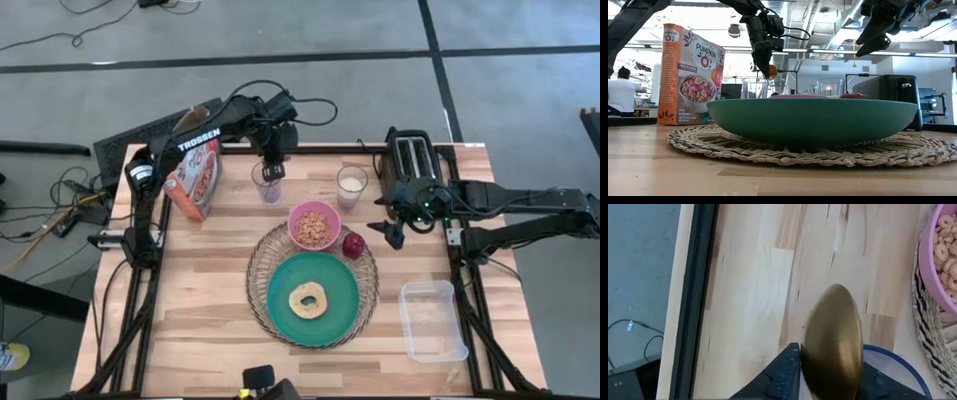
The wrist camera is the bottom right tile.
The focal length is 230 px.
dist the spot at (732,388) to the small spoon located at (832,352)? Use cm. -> About 23.0cm
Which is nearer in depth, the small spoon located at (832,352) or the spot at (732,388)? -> The small spoon located at (832,352)
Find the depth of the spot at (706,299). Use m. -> About 0.275m
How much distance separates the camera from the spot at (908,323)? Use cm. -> About 25.5cm
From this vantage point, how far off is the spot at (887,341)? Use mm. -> About 257mm
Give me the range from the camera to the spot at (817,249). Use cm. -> About 26.5cm
